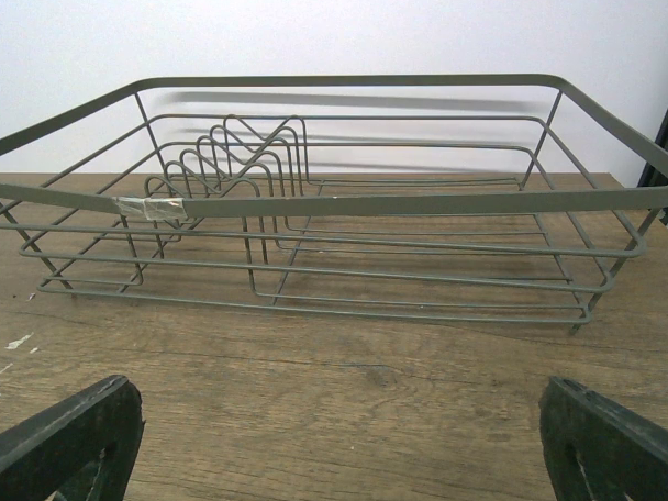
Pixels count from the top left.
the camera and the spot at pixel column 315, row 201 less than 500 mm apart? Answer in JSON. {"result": true}
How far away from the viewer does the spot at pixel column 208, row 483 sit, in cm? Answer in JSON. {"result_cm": 20.3}
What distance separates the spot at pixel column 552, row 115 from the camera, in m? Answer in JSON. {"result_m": 0.422}
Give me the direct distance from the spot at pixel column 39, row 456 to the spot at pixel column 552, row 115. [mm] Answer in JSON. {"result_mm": 473}
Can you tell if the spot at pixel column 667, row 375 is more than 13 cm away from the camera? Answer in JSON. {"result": true}
